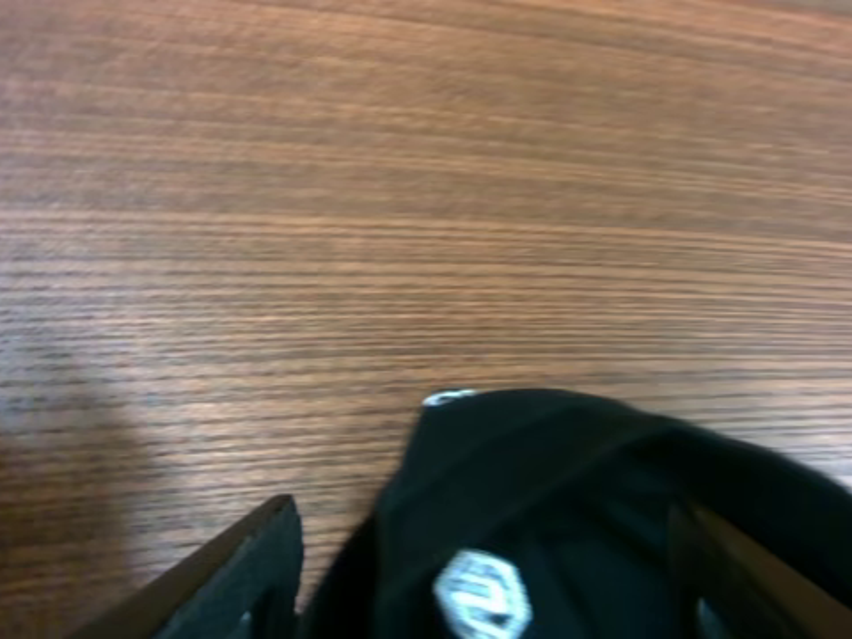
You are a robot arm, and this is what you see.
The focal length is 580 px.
1. The dark fabric at (545, 473) is on the left or the right of the end effector?
Right
2. gripper pushed 2.3 in where it points... still short of the dark fabric at (545, 473)? Yes or no?
No
